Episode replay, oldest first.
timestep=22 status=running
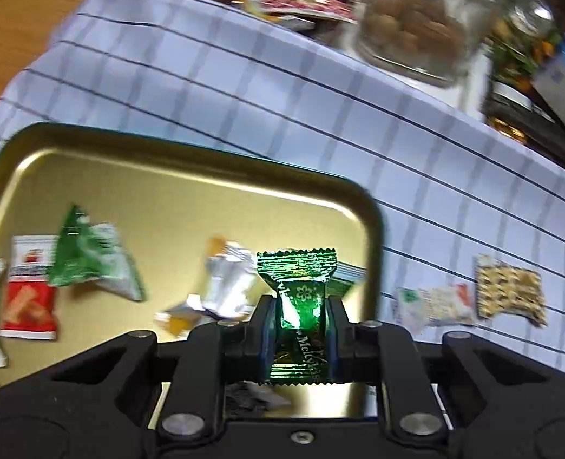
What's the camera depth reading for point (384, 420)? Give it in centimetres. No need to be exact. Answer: 6 cm
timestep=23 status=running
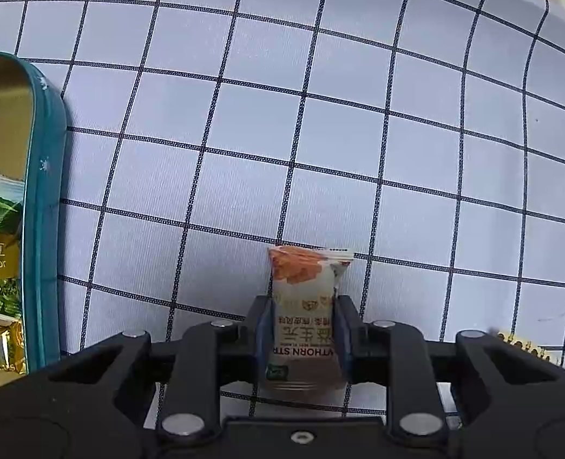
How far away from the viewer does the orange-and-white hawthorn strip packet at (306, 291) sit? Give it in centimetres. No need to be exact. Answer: 15 cm
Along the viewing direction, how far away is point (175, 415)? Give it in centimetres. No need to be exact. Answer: 6 cm
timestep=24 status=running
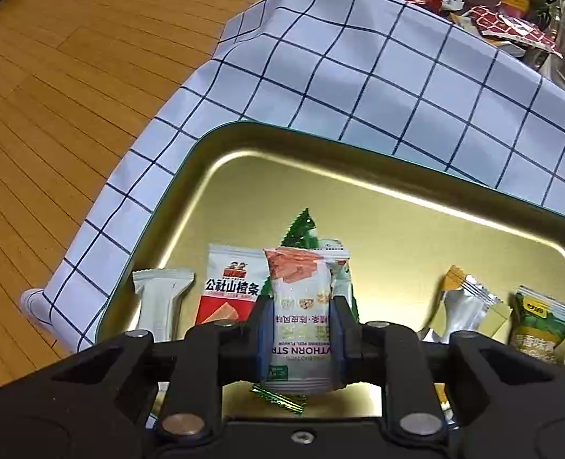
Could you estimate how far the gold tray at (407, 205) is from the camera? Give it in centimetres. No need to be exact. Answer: 27 cm
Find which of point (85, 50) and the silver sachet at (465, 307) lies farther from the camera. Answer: point (85, 50)
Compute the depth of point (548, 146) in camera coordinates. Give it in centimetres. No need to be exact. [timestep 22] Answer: 32 cm
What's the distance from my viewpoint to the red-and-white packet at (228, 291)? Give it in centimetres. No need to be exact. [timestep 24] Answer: 25 cm
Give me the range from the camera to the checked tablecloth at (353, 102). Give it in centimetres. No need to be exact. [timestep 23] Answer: 18 cm
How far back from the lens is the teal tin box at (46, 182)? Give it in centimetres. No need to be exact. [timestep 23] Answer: 15 cm
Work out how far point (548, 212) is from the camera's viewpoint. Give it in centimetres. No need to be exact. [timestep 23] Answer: 18 cm
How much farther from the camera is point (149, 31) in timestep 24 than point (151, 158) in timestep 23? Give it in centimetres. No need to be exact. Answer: 65 cm
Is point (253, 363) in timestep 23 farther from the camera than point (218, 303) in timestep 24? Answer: no
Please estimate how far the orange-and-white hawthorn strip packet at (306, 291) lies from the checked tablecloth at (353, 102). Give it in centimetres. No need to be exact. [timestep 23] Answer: 9 cm
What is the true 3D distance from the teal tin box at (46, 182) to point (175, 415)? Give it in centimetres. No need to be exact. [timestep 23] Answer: 12 cm
